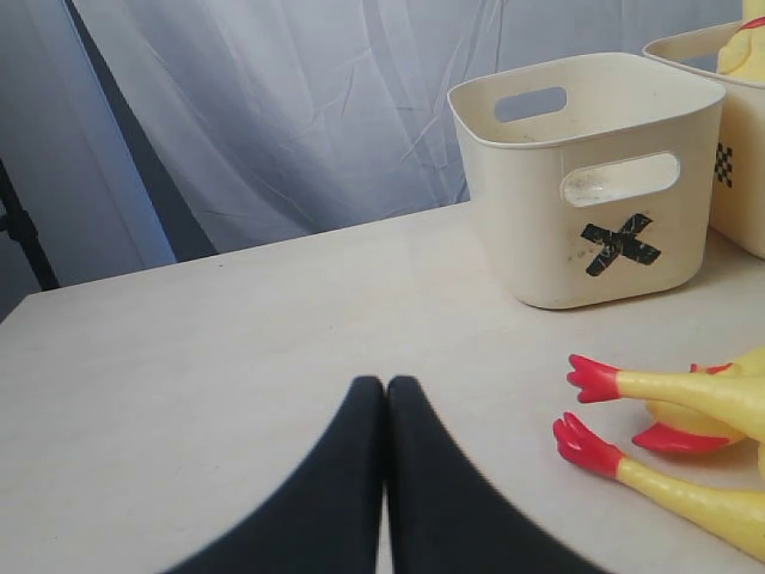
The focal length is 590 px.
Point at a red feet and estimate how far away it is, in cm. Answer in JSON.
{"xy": [580, 445], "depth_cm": 32.3}
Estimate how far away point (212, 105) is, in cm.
83.8
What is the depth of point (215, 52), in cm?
78.8
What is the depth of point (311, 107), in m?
0.81
